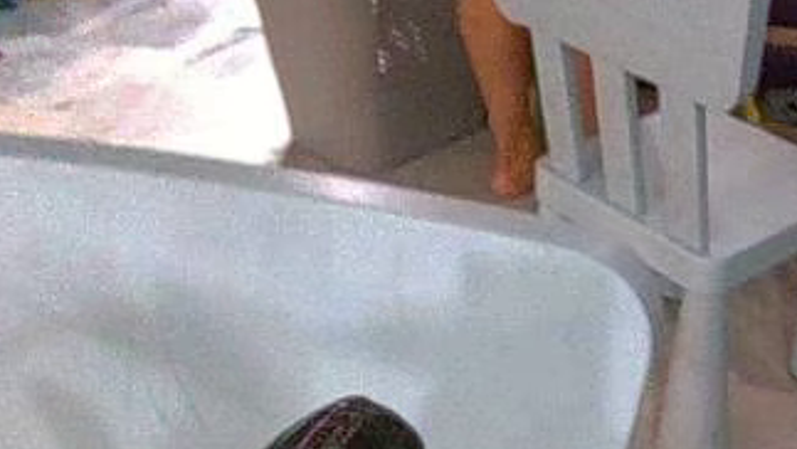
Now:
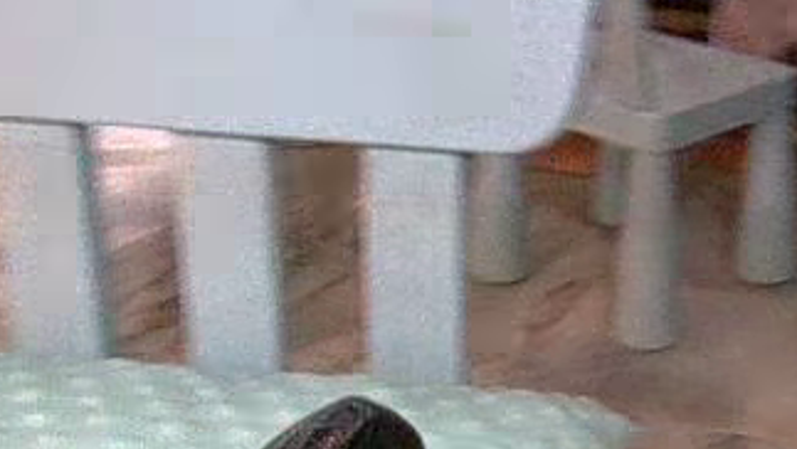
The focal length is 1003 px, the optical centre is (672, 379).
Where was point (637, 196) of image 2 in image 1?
[690, 333]
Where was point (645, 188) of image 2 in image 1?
[698, 328]
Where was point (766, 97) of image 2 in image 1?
out of view
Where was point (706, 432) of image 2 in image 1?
out of view
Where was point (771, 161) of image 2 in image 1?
out of view
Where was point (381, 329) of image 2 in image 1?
out of view
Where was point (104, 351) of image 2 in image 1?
out of view
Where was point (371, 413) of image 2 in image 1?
on the gripper
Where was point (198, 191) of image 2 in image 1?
out of view
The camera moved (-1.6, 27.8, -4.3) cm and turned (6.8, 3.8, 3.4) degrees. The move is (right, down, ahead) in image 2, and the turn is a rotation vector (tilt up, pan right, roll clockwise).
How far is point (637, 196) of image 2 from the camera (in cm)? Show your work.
In image 1: (690, 333)
Lens distortion: small
Corrected for the turn = (690, 333) rotated by (-6.8, -3.8, -3.4) degrees = (624, 453)
Shift in y = 453 − 196 = 257 px
Pixels from centre = 453 − 379 = 74 px
Depth = (focal length × move down − pixels from centre × move ahead) / shift = (1003 × 27.8 − 74 × (-4.3)) / 257 = (27883.4 − (-318.2)) / 257 = 28201.6 / 257 = 109.7 cm
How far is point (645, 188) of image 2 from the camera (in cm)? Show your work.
In image 1: (698, 328)
Lens distortion: small
Corrected for the turn = (698, 328) rotated by (-6.8, -3.8, -3.4) degrees = (632, 448)
Shift in y = 448 − 188 = 260 px
Pixels from centre = 448 − 379 = 69 px
Depth = (focal length × move down − pixels from centre × move ahead) / shift = (1003 × 27.8 − 69 × (-4.3)) / 260 = (27883.4 − (-296.7)) / 260 = 28180.1 / 260 = 108.4 cm
